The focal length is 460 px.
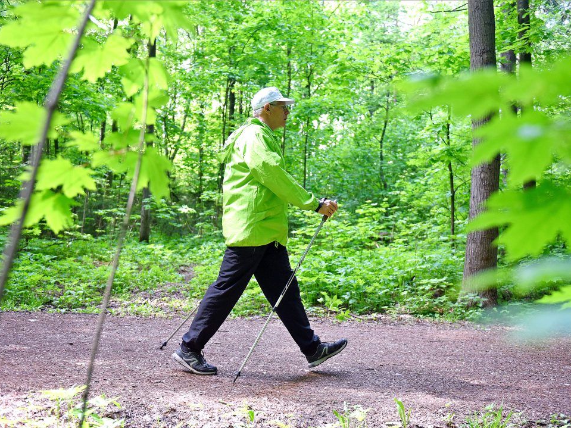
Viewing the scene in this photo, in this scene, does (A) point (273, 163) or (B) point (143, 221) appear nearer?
(A) point (273, 163)

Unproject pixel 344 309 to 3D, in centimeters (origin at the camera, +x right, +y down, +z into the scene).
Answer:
(85, 136, 651)

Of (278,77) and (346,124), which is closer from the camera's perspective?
(278,77)

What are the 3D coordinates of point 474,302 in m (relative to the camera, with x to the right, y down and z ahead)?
(2.57, 1.21, 6.17)

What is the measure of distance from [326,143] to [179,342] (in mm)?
13922

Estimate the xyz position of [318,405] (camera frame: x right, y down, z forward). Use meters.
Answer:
(0.20, 1.19, 2.83)

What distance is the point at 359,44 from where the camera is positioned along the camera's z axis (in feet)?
34.6

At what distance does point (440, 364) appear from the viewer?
394cm

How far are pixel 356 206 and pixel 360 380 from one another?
1629 cm

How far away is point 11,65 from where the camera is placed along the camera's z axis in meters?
10.6

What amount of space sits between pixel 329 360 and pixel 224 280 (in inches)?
53.2

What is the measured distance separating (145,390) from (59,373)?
807 mm

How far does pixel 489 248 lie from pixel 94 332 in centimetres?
511

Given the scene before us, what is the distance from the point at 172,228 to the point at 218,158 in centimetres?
1472

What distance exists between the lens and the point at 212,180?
18.3 meters

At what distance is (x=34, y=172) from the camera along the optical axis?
59 cm

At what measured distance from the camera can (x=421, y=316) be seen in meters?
6.07

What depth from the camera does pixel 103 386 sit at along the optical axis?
3.03 m

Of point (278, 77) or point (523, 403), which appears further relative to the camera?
point (278, 77)

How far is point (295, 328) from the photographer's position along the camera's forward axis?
3.57 meters

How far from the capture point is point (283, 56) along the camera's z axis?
47.2ft

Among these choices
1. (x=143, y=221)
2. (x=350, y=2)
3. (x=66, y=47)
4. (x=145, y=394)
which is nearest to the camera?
(x=66, y=47)

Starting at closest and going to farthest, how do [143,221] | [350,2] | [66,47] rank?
1. [66,47]
2. [143,221]
3. [350,2]
